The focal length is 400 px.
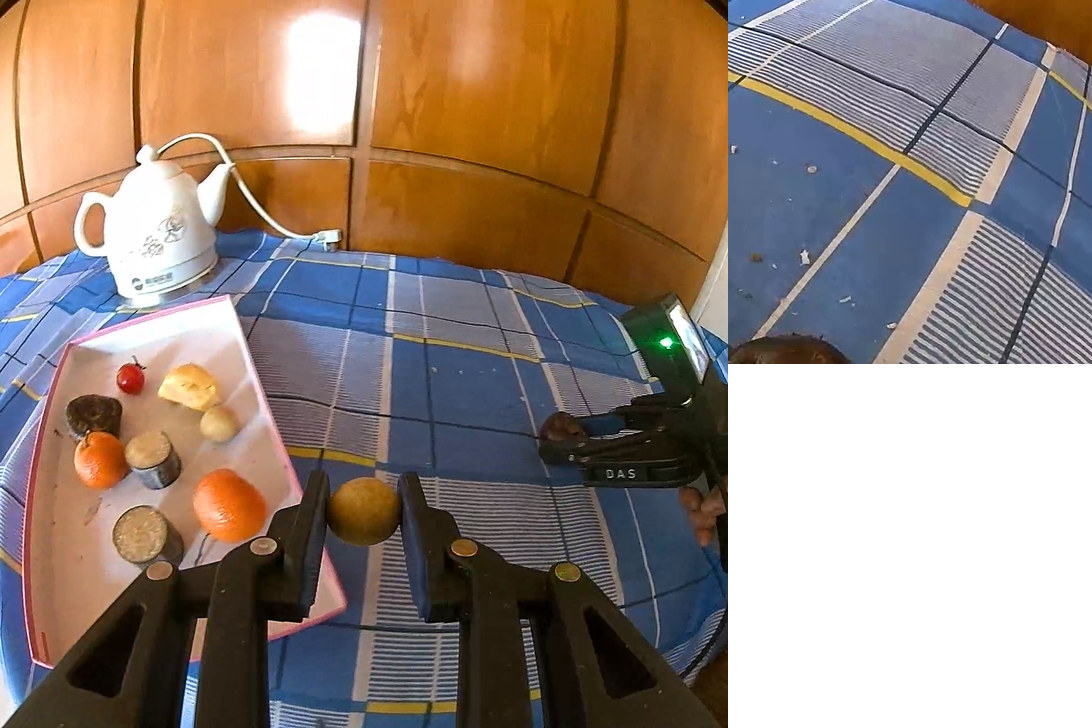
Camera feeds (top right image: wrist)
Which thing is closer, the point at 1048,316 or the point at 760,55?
the point at 1048,316

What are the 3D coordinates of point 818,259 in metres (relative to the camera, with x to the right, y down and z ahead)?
(-0.032, 0.028, 0.135)

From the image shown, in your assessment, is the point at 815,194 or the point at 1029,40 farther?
the point at 1029,40

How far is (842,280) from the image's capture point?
133mm

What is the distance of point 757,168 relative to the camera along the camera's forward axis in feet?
0.510

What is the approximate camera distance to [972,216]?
167 millimetres

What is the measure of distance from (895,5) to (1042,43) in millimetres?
119

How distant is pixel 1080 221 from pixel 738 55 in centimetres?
20.0

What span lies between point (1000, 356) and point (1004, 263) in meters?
0.038

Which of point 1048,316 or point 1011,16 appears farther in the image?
point 1011,16

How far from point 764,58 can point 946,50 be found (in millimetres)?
114

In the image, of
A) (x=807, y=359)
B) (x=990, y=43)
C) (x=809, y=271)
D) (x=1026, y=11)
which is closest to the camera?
(x=807, y=359)

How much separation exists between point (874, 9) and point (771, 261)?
0.214 m

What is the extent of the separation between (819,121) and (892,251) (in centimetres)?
7.3

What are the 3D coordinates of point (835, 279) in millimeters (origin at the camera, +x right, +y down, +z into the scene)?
(-25, 34, 132)

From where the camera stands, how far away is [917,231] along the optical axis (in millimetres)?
155

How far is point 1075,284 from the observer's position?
161 mm

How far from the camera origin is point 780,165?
159 millimetres

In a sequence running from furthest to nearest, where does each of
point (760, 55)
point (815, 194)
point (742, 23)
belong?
point (742, 23) > point (760, 55) > point (815, 194)

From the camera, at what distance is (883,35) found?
0.249 meters

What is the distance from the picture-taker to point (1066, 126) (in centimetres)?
23.7

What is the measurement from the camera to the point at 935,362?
4.81 inches

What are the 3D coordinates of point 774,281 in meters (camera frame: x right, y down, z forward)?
(-0.046, 0.033, 0.126)
